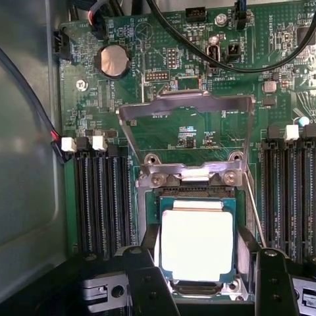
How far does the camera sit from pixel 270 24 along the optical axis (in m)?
0.158

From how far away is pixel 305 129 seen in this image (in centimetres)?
14.0

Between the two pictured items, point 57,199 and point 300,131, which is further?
point 57,199

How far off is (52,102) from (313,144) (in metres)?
0.168

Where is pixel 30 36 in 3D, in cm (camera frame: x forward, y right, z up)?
(16.3, -7.7, 7.4)

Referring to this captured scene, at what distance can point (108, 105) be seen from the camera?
180 millimetres

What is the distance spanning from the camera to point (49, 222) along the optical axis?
175 mm

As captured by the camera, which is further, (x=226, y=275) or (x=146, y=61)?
(x=146, y=61)

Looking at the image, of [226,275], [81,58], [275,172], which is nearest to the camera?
[226,275]

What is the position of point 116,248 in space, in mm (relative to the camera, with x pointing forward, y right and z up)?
(181, -29, -63)

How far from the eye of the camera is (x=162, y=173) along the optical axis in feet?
0.557

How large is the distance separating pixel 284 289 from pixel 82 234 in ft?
0.473

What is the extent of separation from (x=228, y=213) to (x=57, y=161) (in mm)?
119

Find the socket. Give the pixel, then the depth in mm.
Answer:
[189,176], 166 mm

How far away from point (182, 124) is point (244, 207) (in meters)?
0.068

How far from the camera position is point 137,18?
0.174 metres

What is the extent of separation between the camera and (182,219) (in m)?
0.143

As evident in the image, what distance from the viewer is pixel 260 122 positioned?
16.2 cm
